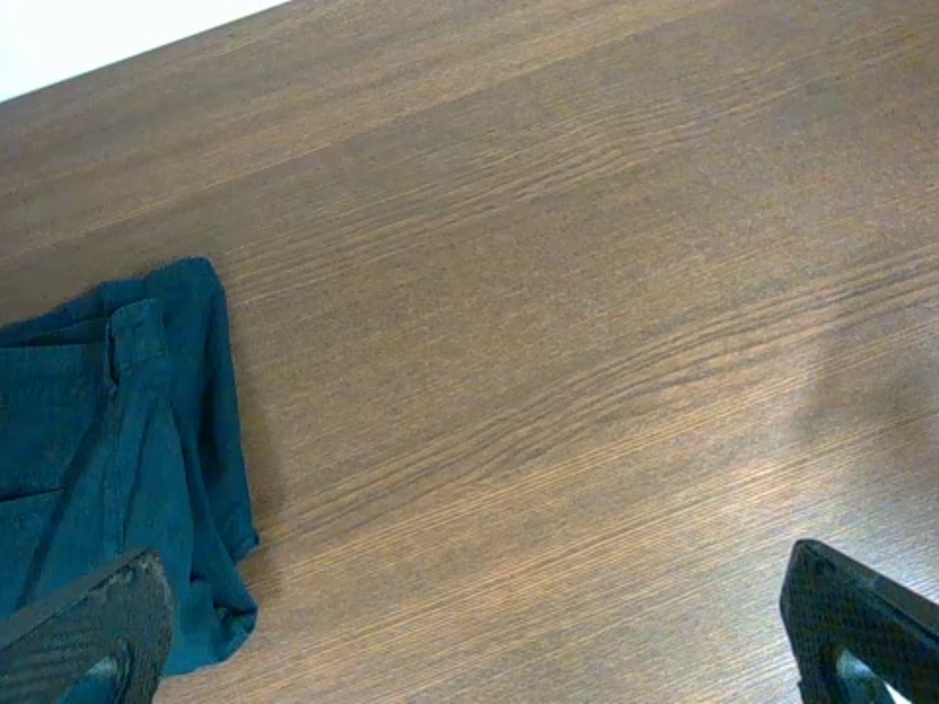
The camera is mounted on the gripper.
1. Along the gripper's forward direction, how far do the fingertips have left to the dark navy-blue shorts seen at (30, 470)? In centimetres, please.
24.1 cm
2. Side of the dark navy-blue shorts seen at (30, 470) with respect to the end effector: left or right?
Left
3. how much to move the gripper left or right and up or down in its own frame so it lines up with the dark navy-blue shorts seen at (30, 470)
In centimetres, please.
27.4 cm to the left; 16.0 cm down
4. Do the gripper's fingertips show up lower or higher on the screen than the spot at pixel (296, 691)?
Higher
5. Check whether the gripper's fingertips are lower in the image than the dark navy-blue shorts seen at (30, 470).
Yes
